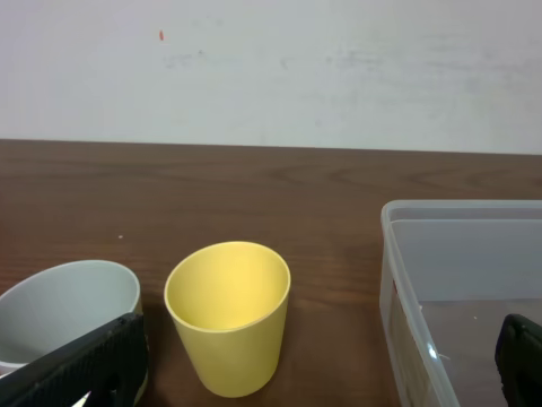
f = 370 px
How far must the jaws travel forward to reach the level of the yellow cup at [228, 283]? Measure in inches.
5.3 inches
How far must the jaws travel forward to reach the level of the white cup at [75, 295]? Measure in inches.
4.5 inches
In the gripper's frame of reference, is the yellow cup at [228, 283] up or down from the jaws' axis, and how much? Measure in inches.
3.6 inches down
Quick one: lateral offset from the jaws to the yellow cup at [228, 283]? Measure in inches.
2.4 inches to the left
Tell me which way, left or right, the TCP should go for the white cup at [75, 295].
left
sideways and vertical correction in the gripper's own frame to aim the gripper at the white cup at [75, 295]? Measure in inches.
6.2 inches to the left, 3.4 inches down
